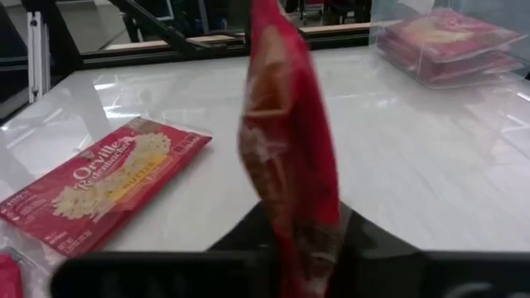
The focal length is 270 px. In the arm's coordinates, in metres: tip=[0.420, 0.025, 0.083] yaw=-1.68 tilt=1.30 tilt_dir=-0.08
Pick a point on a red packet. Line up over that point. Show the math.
Red packet: pixel (70, 209)
Going straight down, the gripper lands at: (297, 296)
Gap right in the image ~ -0.170 m
Gap up in the image ~ 0.061 m
Image right, in the arm's axes = (cos(yaw), sin(yaw)) = (cos(-1.68), sin(-1.68)) = (-0.109, -0.994)
Image up, in the arm's axes = (-sin(yaw), cos(yaw)) = (0.994, -0.109)
Move = gap right * image right + gap up * image up = -0.170 * (-0.109, -0.994) + 0.061 * (0.994, -0.109) = (0.079, 0.162) m
New position = tip + move = (0.420, 0.025) + (0.079, 0.162) = (0.499, 0.187) m
Distance to move = sqrt(0.079**2 + 0.162**2) = 0.180 m
Lined up already (within 0.02 m)? 0.180 >= 0.02, so no
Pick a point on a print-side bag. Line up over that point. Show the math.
Print-side bag: pixel (286, 148)
Going straight down, the gripper lands at: (297, 296)
Gap right in the image ~ -0.001 m
Gap up in the image ~ -0.025 m, ignoring height (the point only appears above the landing spot because of the viewpoint)
Image right, in the arm's axes = (cos(yaw), sin(yaw)) = (cos(-1.68), sin(-1.68)) = (-0.109, -0.994)
Image up, in the arm's axes = (-sin(yaw), cos(yaw)) = (0.994, -0.109)
Move = gap right * image right + gap up * image up = -0.001 * (-0.109, -0.994) + (-0.025) * (0.994, -0.109) = (-0.025, 0.004) m
New position = tip + move = (0.420, 0.025) + (-0.025, 0.004) = (0.395, 0.029) m
Distance to move = sqrt((-0.025)**2 + 0.004**2) = 0.025 m
Lined up already (within 0.02 m)? 0.025 >= 0.02, so no
